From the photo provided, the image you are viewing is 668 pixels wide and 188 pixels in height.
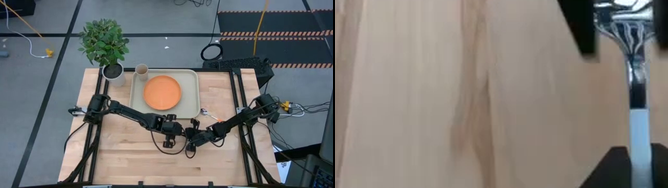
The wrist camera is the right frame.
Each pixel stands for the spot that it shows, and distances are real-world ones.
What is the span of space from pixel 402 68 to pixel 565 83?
5.7 centimetres

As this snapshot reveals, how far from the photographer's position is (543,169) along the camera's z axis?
0.424 ft

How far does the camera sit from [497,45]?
15.6 cm

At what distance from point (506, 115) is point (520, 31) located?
35mm

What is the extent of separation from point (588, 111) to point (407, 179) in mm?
60

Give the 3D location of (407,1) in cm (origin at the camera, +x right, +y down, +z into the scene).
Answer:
(-3.5, -3.6, 17.2)

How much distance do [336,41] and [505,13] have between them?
0.06 m

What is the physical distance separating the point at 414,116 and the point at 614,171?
80 mm

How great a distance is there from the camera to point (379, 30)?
16.6 cm

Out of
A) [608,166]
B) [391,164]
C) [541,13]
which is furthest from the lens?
[541,13]

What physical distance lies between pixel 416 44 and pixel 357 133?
1.47 inches

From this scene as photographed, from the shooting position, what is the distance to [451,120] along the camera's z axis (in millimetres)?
143

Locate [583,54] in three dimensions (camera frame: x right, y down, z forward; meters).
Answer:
(0.019, -0.009, 0.096)

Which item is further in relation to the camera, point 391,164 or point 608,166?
point 391,164

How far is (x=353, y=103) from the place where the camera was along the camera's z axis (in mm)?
151

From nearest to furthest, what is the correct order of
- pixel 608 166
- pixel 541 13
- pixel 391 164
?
1. pixel 608 166
2. pixel 391 164
3. pixel 541 13

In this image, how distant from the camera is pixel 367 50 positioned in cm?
16.2

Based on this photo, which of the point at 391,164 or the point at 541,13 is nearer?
the point at 391,164

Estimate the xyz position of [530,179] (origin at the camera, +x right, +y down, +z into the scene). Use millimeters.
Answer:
(9, 26, 128)

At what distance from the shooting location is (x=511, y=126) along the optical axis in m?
0.14

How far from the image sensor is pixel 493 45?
0.511ft

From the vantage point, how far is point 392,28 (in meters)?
0.17
